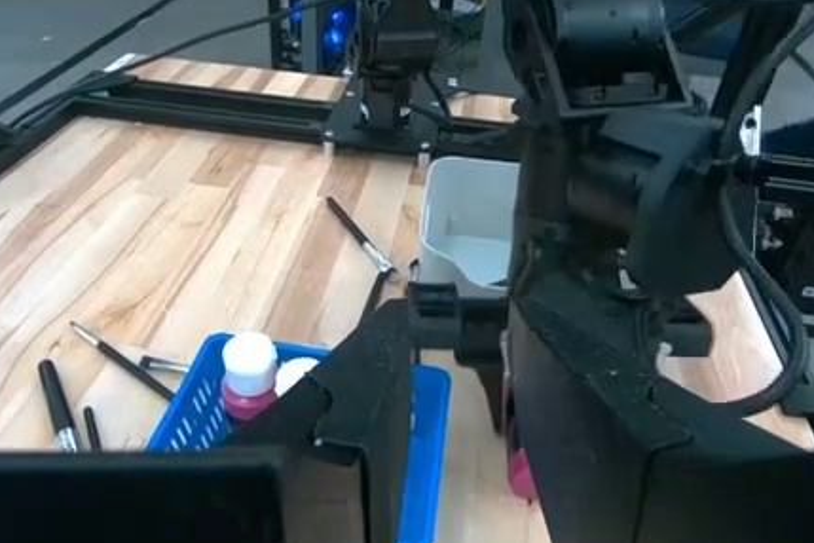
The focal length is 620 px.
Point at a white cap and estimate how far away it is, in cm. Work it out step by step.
Location: (249, 352)
Edges: (249, 333), (249, 395)
Apparent size = 395 − 333 = 62 px
Physical size ≈ 3.2 cm
Distance from the camera = focal length × physical size / apparent size = 620 × 3.2 / 62 = 32.0 cm
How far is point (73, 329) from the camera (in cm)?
45.6
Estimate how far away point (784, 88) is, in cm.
318.3
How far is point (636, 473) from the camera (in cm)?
6.0
